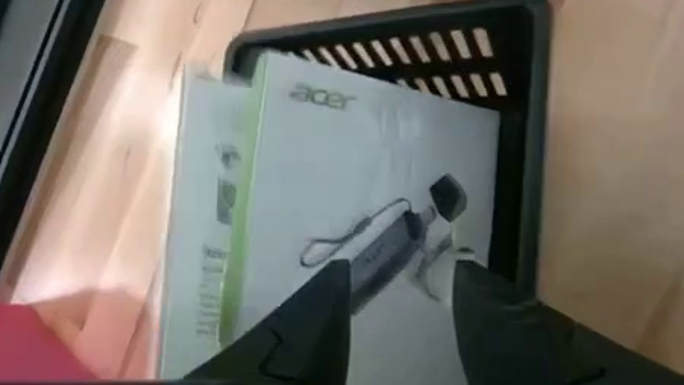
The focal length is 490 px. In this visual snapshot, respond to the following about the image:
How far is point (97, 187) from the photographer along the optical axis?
292mm

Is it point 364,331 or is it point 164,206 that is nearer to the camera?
point 364,331

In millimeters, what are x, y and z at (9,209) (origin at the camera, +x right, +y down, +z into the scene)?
(-214, 11, 321)

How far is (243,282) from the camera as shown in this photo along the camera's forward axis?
0.140 metres

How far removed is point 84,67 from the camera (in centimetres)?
32.1

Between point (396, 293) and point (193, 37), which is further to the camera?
point (193, 37)

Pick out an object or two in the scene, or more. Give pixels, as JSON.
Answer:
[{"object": "black mesh bin", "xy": [527, 115]}]

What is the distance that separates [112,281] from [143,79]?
0.116m

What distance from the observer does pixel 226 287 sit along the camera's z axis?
0.141 m

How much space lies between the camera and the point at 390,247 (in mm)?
145

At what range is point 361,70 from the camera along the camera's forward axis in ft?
0.553

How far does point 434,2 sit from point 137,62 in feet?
0.603

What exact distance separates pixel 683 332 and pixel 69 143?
13.06 inches

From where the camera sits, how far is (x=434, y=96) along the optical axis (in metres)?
0.156

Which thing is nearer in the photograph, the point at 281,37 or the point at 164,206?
the point at 281,37

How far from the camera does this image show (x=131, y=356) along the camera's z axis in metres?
0.254

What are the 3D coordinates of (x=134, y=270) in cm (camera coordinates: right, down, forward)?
(-11.1, 4.2, 26.5)

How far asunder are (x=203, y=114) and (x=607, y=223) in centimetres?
13.3
